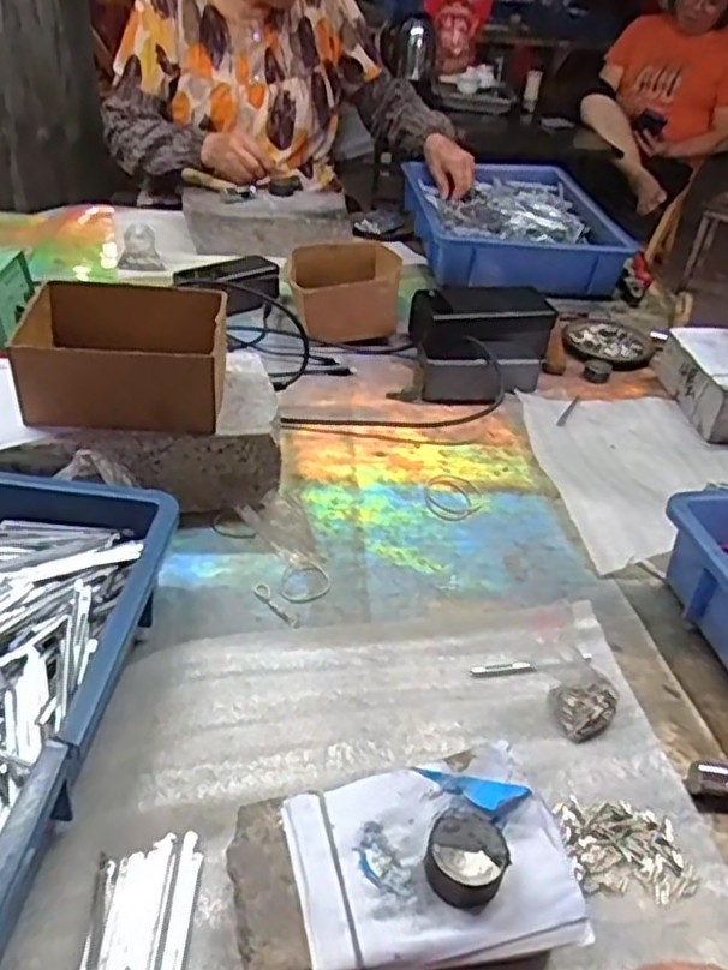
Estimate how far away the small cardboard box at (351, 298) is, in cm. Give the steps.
Endpoints: (287, 277), (400, 277)
Physical size ≈ 14.0 cm
Size in the image = 400 − 287 = 113 px
Focal length ≈ 780 px
Depth = focal length × physical size / size in the image = 780 × 14.0 / 113 = 96.6 cm
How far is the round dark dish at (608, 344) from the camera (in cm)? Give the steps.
Endpoints: (563, 330), (653, 354)
Physical size ≈ 12.1 cm
Size in the image = √((653 − 563)² + (354 − 330)²) = 93 px
Depth = focal length × physical size / size in the image = 780 × 12.1 / 93 = 101.5 cm
